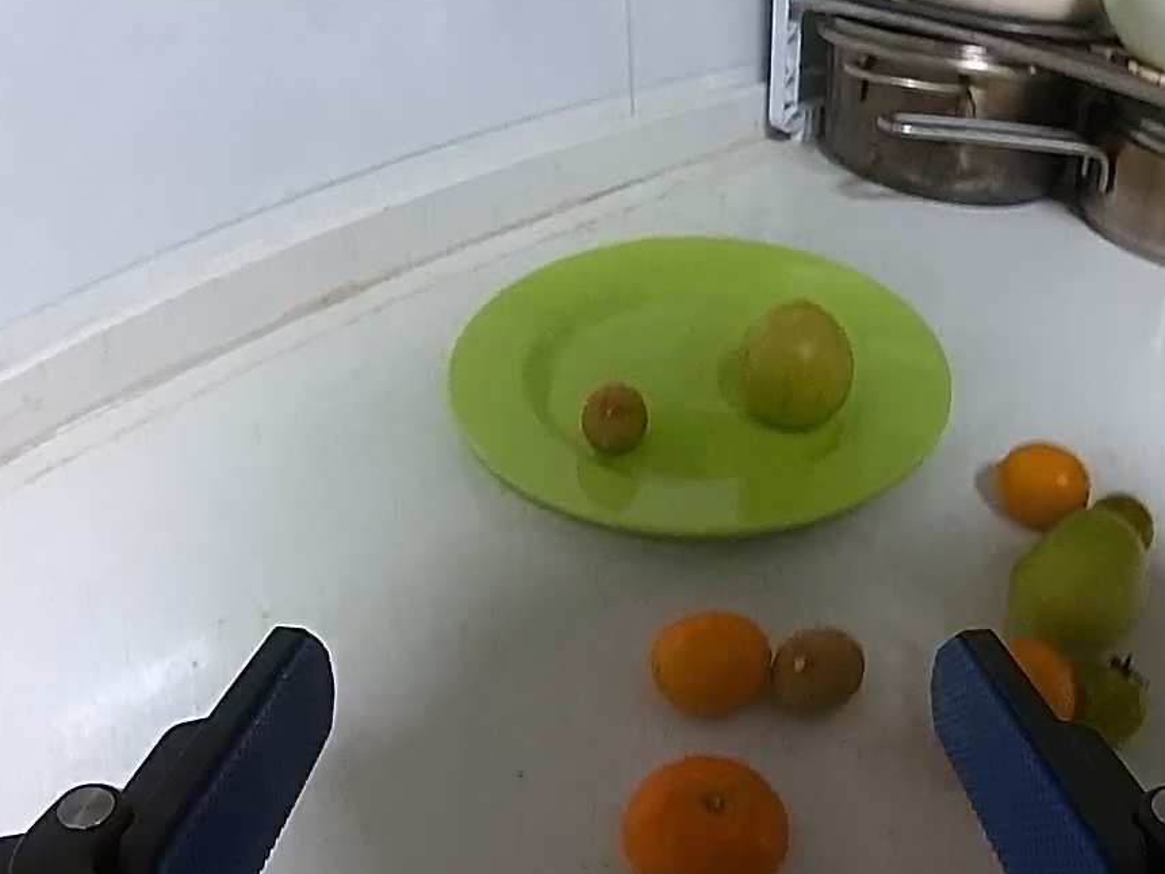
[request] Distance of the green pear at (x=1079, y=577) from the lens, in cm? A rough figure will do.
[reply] Approximately 23 cm.
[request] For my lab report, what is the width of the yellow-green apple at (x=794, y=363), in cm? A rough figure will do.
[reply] 5 cm
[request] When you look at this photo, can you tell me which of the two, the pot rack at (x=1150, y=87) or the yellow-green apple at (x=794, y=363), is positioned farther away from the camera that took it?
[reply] That's the pot rack.
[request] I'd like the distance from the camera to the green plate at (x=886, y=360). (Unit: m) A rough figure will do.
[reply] 0.37 m.
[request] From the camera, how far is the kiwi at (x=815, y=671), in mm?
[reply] Its depth is about 232 mm.
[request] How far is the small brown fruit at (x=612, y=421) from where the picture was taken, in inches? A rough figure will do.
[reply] About 13 in from the camera.
